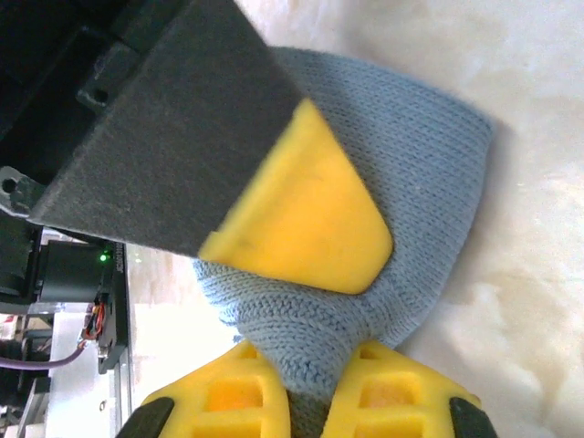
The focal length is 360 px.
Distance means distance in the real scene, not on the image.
Going straight from the spot at pixel <445, 411> to the spot at pixel <170, 224> covers 5.7 cm.
The depth of the spot at pixel <317, 217> is 7.2 cm.
Measured from the camera, the spot at pixel <170, 224> is 6.4 cm away.
The estimated depth of the spot at pixel <291, 190> from the camera is 6.8 cm.
From the spot at pixel <291, 190> to the spot at pixel <317, 217> it is 0.8 cm.
Between the spot at pixel <331, 95> and the spot at pixel <562, 207>, the distance is 5.4 cm.
